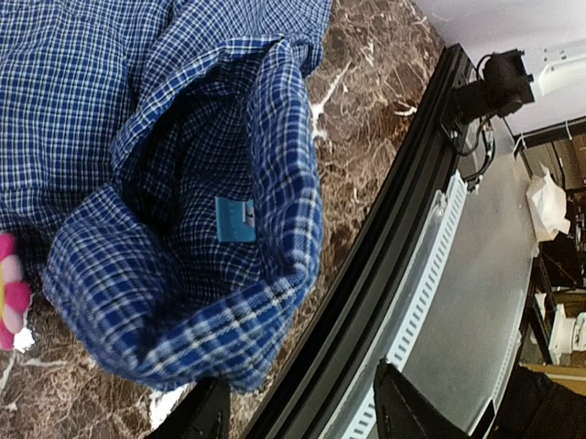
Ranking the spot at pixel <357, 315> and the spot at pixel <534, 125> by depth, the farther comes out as the spot at pixel <534, 125>.
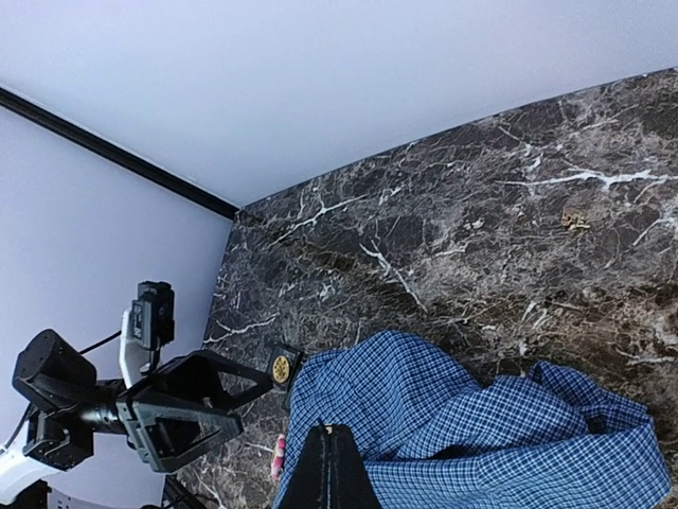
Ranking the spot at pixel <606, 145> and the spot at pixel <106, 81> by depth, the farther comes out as the spot at pixel <106, 81>.
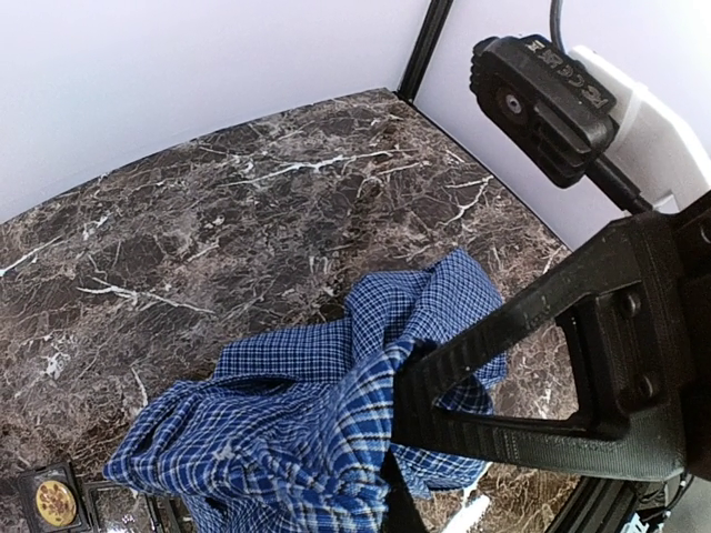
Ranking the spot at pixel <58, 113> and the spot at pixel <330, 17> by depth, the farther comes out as the spot at pixel <330, 17>.
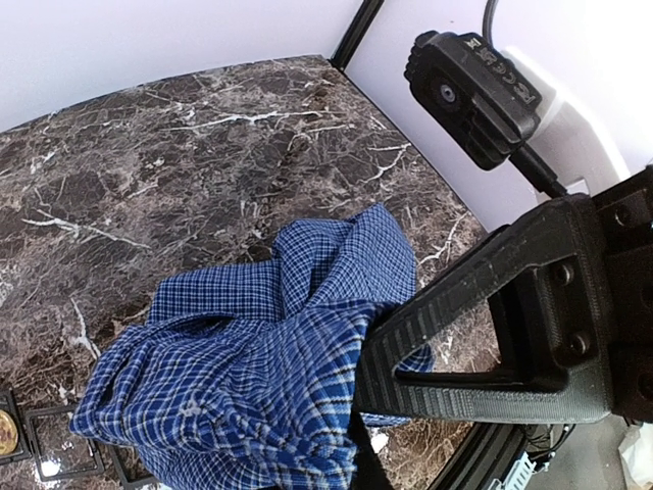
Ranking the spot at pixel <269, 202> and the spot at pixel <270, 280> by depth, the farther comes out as the spot at pixel <269, 202>.
